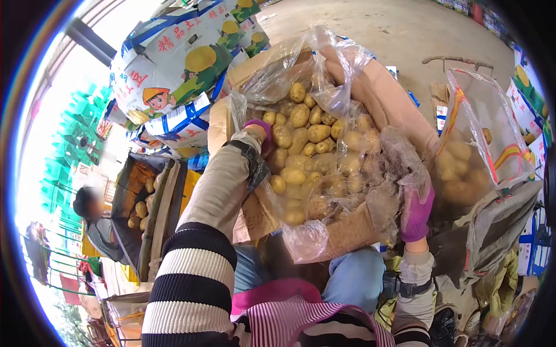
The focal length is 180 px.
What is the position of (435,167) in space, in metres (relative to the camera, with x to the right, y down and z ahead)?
(0.472, -0.062, 0.410)

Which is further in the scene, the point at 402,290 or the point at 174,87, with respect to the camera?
the point at 174,87

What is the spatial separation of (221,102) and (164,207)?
353mm

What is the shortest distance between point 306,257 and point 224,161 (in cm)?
24.4

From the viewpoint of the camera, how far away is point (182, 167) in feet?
1.511

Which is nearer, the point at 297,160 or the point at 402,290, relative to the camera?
the point at 402,290

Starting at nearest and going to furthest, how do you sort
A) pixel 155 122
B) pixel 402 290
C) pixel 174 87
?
1. pixel 402 290
2. pixel 174 87
3. pixel 155 122

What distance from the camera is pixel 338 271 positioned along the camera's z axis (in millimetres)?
369

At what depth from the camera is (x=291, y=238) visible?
1.135 ft

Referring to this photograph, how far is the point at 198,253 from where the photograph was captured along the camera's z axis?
6.87 inches

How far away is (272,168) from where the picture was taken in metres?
0.568

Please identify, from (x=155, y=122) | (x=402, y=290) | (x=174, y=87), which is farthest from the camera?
(x=155, y=122)

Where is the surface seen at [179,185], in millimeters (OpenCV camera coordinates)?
(-311, -4, 454)

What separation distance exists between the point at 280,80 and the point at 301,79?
0.111m

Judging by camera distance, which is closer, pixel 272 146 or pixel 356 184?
pixel 356 184

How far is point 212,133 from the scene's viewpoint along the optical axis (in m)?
0.443

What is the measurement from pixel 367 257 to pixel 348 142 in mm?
315

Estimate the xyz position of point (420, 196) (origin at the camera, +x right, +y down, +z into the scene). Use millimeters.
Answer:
(221, 16, 230)

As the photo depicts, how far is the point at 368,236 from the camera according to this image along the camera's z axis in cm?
32.5

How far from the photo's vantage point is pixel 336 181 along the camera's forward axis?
445 millimetres

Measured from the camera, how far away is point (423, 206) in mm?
226

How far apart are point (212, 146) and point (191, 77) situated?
0.234 metres

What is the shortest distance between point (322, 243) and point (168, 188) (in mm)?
430
